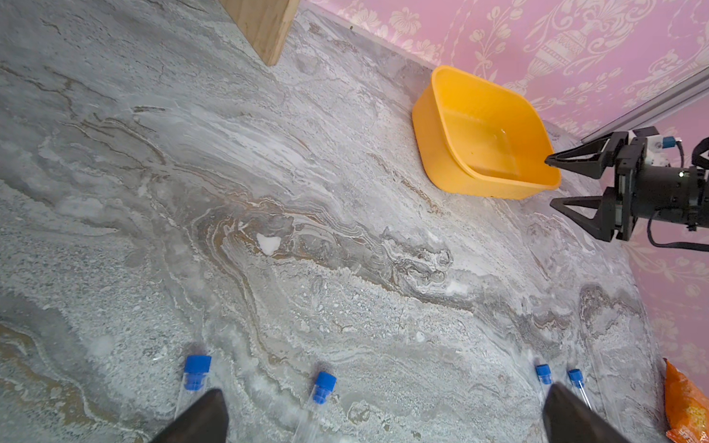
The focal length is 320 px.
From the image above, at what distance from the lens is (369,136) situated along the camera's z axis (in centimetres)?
40.4

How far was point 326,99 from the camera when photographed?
0.394 meters

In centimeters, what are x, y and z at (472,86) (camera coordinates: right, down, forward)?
(17.8, -19.0, 46.8)

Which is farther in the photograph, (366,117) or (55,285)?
(366,117)

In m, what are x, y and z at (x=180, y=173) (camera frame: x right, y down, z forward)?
(-0.144, -0.038, 0.288)

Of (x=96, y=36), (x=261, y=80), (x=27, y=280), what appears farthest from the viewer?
(x=261, y=80)

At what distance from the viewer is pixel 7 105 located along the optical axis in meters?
0.252

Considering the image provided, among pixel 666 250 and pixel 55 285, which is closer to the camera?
pixel 55 285

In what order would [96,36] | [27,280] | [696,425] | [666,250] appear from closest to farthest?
[27,280], [96,36], [696,425], [666,250]

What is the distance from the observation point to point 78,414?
0.212 metres

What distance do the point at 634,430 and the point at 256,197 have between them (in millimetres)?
608

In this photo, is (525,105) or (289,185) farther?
(525,105)

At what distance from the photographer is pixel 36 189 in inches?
9.54

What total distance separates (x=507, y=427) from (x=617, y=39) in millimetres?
618

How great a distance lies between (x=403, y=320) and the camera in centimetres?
33.1

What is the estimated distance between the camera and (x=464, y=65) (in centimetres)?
56.3

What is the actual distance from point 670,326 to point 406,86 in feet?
2.314

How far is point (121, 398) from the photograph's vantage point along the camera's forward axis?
222 mm

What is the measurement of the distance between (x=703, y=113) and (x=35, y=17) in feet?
3.350

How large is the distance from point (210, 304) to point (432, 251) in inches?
9.38

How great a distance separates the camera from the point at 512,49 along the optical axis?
0.538 metres

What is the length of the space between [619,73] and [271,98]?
67.3 cm

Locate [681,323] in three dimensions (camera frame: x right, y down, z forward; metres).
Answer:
(0.661, 0.193, 0.588)
